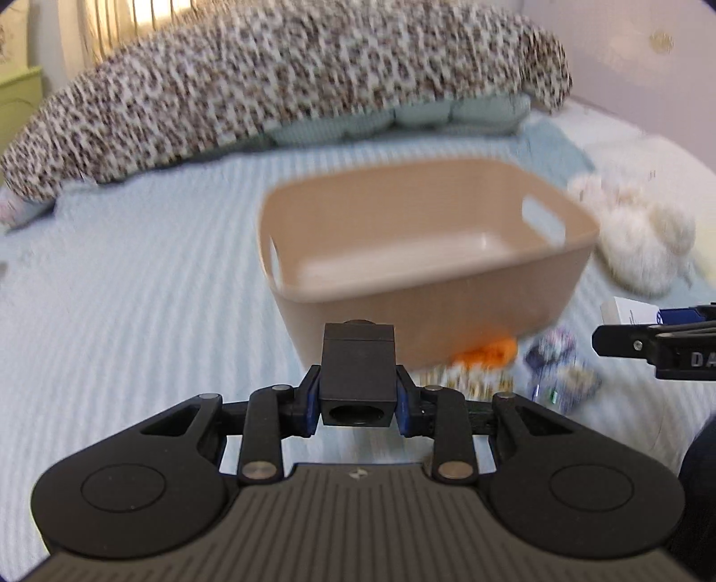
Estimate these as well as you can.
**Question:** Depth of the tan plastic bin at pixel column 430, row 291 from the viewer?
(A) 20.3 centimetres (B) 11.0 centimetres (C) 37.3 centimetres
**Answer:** (A) 20.3 centimetres

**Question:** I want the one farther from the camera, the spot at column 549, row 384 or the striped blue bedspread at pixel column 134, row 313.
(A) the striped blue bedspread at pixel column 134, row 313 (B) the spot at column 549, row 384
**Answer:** (A) the striped blue bedspread at pixel column 134, row 313

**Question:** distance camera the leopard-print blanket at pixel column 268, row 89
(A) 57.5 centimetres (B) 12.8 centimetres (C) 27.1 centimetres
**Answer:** (A) 57.5 centimetres

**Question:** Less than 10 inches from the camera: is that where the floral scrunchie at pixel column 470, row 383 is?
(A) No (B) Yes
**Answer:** (B) Yes

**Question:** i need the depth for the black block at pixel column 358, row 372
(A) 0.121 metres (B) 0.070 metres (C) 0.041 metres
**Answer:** (A) 0.121 metres

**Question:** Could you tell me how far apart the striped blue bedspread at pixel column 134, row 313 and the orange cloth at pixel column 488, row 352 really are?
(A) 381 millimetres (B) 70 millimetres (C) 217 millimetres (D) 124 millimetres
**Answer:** (A) 381 millimetres

